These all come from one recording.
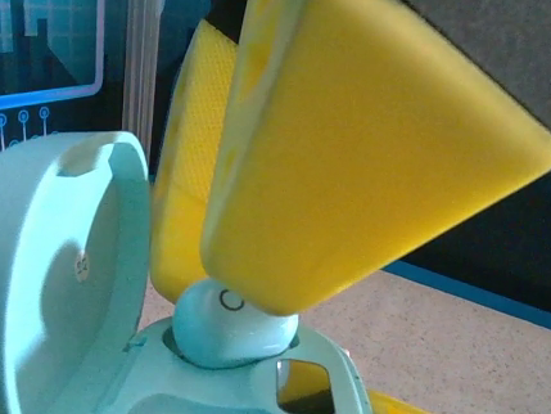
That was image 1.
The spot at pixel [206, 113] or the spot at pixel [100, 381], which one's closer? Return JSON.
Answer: {"result": "spot at pixel [100, 381]"}
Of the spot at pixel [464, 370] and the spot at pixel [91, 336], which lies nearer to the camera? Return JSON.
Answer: {"result": "spot at pixel [91, 336]"}
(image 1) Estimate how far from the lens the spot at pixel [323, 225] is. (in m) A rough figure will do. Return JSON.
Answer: {"result_m": 0.06}
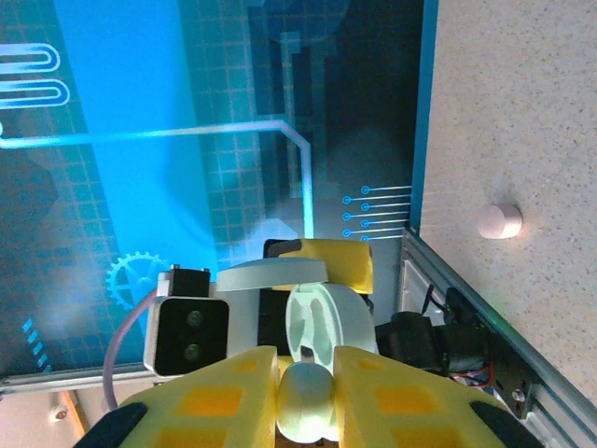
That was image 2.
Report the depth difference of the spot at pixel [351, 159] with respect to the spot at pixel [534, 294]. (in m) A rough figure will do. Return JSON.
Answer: {"result_m": 0.31}
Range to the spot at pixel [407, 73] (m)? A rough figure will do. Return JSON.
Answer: {"result_m": 0.67}
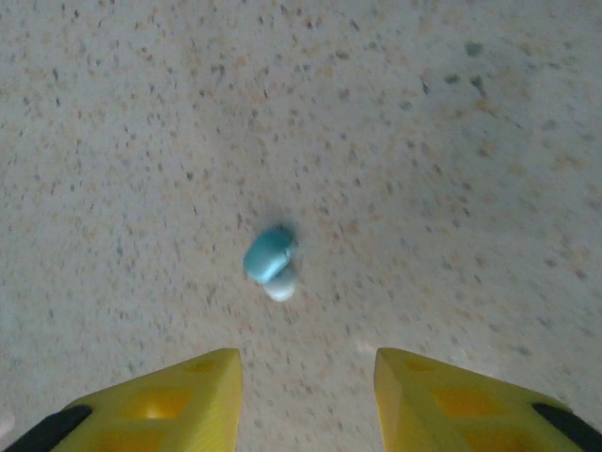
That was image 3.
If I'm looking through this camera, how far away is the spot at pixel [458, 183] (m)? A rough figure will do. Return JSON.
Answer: {"result_m": 0.11}
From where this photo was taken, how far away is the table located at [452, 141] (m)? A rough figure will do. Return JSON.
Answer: {"result_m": 0.11}
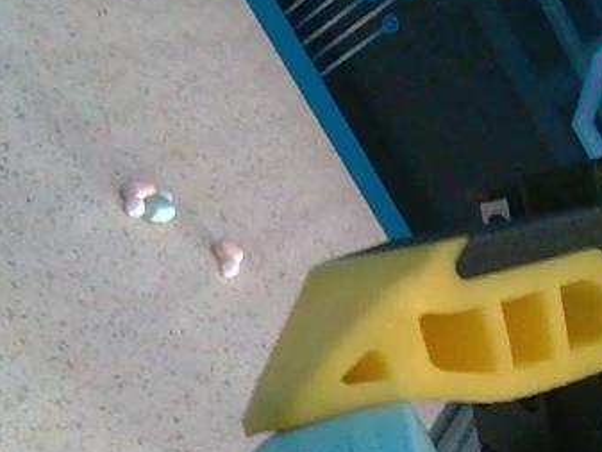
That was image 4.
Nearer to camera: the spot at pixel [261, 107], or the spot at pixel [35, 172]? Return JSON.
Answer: {"result": "spot at pixel [35, 172]"}
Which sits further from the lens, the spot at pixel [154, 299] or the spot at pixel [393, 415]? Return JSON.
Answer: {"result": "spot at pixel [154, 299]"}
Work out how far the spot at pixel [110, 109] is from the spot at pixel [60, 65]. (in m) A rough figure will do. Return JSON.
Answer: {"result_m": 0.04}
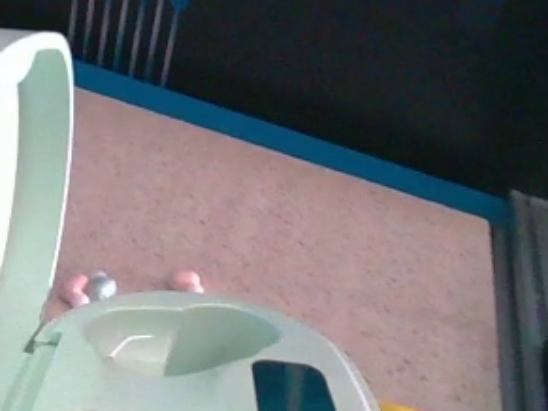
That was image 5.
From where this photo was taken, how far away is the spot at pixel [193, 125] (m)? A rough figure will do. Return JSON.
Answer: {"result_m": 0.70}
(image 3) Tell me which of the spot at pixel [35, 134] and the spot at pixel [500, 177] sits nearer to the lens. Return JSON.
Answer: {"result": "spot at pixel [500, 177]"}
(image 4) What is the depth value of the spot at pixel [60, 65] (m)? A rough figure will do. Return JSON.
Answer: {"result_m": 0.49}
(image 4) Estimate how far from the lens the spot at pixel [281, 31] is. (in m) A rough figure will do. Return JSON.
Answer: {"result_m": 0.74}
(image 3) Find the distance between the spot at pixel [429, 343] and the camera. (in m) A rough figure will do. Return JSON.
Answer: {"result_m": 0.13}
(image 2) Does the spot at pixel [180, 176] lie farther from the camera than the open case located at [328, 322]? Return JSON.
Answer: {"result": true}
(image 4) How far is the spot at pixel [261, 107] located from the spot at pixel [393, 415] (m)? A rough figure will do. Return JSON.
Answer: {"result_m": 0.56}
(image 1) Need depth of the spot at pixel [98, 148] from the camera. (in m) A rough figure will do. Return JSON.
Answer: {"result_m": 0.06}
